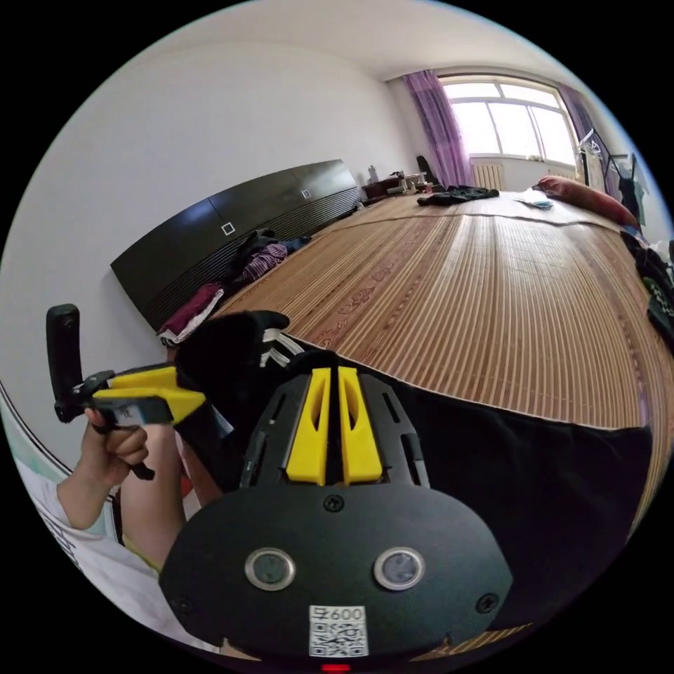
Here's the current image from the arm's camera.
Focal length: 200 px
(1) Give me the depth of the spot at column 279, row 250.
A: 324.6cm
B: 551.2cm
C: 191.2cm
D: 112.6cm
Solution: D
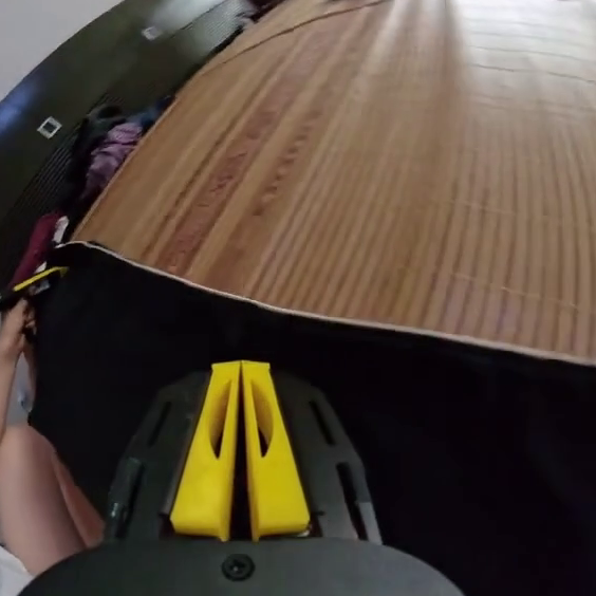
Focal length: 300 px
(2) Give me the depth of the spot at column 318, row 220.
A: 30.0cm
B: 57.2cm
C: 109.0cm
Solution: A
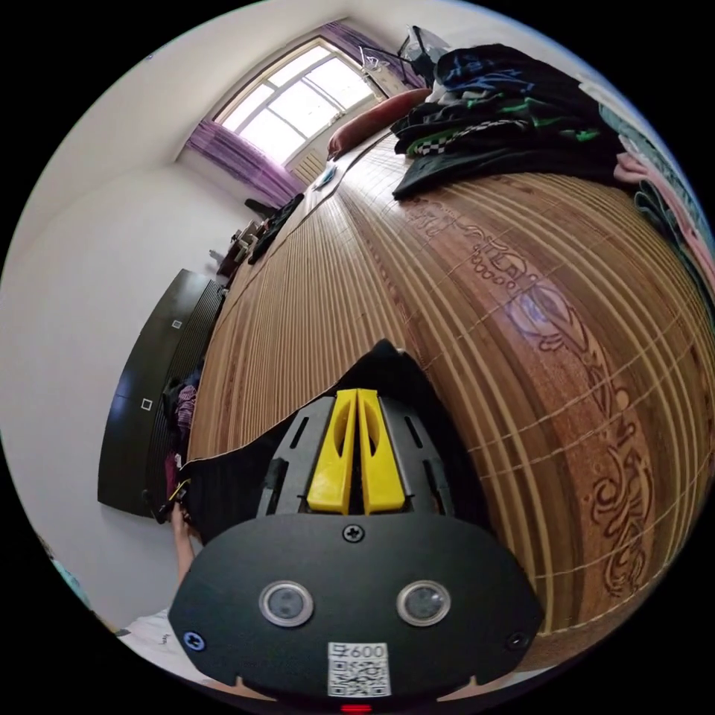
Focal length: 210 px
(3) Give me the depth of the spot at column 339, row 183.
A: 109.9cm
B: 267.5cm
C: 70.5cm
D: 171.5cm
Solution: C
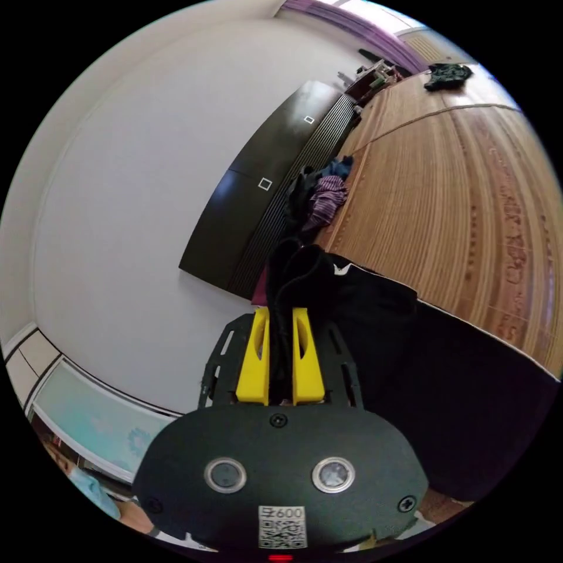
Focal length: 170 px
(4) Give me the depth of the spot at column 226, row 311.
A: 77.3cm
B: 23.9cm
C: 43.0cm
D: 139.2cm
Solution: D
